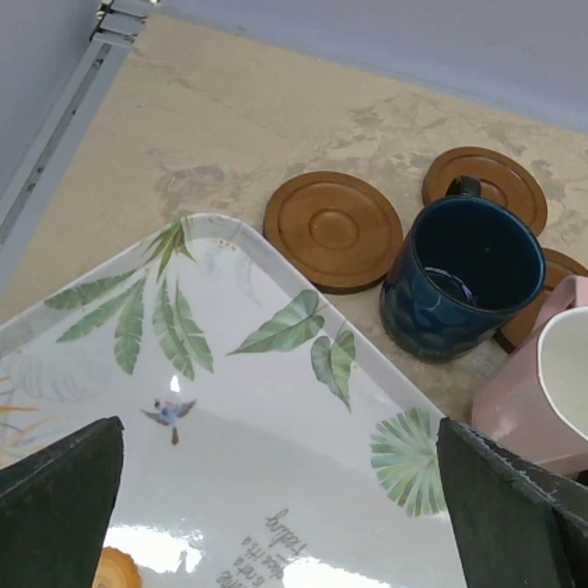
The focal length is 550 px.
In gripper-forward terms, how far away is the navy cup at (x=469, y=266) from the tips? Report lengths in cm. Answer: 22.2 centimetres in the pointing direction.
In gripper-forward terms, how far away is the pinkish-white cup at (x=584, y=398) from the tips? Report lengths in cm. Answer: 10.9 centimetres in the pointing direction.
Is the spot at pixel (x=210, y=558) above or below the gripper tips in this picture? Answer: The spot at pixel (x=210, y=558) appears below the gripper tips in the picture.
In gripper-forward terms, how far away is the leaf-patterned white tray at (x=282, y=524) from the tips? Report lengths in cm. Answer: 5.5 centimetres in the pointing direction.
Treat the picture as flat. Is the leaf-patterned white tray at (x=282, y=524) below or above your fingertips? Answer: The leaf-patterned white tray at (x=282, y=524) appears below the fingertips in the picture.
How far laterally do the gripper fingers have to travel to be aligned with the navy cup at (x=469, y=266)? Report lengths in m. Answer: Something like 0.127 metres right.
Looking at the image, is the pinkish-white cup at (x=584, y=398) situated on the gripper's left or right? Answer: Right, I think.
